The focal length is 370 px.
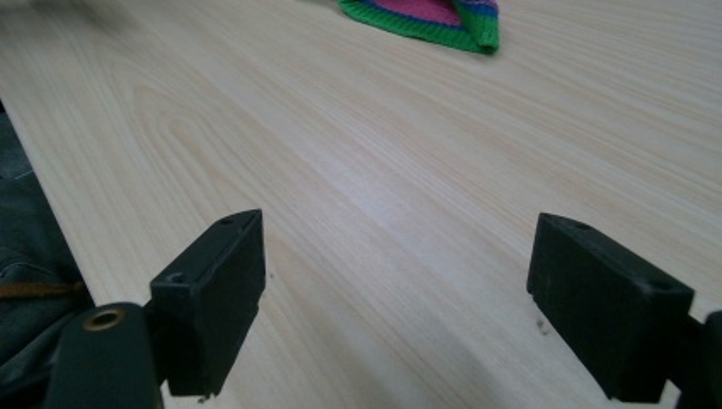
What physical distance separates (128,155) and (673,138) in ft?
0.915

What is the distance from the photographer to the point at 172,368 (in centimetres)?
6.5

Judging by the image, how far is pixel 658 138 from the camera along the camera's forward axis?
18.0cm

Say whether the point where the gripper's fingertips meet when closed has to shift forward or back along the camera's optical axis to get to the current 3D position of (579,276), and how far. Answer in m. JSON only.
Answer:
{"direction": "back", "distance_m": 0.031}

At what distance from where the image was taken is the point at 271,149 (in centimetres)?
19.5

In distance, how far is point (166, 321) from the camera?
0.206ft

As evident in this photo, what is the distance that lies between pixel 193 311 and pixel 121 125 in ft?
0.657

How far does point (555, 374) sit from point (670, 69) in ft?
0.657

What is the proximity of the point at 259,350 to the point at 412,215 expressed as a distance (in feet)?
0.269

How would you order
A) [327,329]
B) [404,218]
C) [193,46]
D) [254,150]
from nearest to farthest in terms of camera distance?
[327,329]
[404,218]
[254,150]
[193,46]

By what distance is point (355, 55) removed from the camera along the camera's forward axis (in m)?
0.245

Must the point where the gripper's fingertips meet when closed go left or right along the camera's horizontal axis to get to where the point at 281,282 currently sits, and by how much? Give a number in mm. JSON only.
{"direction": "left", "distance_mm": 40}

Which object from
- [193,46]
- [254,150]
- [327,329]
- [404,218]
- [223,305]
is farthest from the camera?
[193,46]

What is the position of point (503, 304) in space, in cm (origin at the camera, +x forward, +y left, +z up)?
(13.6, -5.3, -3.7)

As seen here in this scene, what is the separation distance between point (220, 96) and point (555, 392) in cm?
22.3

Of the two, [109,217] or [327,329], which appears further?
[109,217]

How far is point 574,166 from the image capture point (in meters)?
0.174

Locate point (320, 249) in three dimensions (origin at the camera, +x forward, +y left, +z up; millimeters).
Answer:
(156, 17, -19)

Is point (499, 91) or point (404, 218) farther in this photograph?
point (499, 91)

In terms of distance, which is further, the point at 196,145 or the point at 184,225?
the point at 196,145

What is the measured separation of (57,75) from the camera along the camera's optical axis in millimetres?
251

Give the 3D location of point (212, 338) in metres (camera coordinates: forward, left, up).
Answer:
(0.066, 0.027, -0.024)

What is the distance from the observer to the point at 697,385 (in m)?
0.059

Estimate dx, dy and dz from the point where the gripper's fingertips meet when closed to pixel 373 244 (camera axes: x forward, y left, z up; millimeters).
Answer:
(43, 3, -10)

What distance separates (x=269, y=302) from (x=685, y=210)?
0.577ft

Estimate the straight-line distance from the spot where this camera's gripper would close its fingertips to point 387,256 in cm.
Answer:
4.2

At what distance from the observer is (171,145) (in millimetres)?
202
